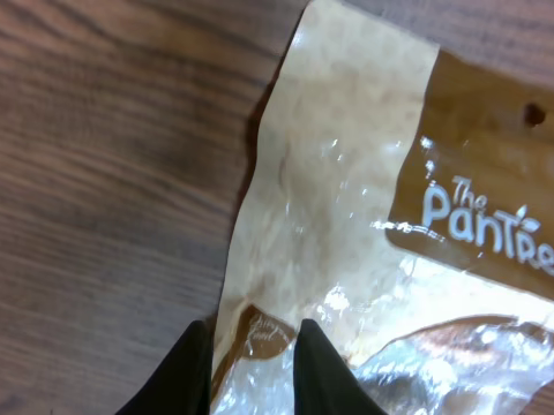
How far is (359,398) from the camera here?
6.2cm

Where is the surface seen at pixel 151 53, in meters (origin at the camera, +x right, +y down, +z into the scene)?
(-0.040, -0.050, 0.118)

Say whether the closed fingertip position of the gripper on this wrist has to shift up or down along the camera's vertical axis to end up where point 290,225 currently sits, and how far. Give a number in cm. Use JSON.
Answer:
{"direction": "up", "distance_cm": 2.9}

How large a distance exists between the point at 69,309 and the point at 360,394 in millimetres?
122

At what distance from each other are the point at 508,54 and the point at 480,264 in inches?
2.69

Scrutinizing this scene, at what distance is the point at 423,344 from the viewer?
0.127 m

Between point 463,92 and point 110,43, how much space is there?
4.40 inches

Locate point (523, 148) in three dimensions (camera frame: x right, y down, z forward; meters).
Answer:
(0.074, -0.018, 0.117)

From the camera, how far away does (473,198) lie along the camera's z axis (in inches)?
4.44

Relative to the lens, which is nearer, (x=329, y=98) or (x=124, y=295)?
(x=329, y=98)

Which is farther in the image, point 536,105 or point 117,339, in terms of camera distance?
point 117,339

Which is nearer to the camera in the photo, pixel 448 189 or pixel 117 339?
pixel 448 189

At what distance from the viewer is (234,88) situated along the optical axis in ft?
0.400

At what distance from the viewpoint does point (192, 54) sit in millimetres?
118

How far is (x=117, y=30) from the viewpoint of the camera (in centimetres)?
11.5

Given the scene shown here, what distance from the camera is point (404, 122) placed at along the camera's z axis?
0.113 meters

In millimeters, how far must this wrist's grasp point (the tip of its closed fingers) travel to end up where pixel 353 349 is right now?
49

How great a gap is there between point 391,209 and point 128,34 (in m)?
0.097

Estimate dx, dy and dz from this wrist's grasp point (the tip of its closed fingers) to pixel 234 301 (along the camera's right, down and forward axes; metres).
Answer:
(-0.007, 0.000, 0.039)

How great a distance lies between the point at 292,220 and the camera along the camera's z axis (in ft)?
0.379

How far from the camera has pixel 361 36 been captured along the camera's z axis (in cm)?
11.8

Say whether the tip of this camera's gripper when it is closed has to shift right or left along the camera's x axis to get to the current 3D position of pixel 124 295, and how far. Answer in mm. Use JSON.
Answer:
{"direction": "left", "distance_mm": 51}

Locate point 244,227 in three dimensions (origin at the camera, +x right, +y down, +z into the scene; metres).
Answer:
(-0.011, 0.007, 0.126)

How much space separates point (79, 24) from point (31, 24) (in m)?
0.015

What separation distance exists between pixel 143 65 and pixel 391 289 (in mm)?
105
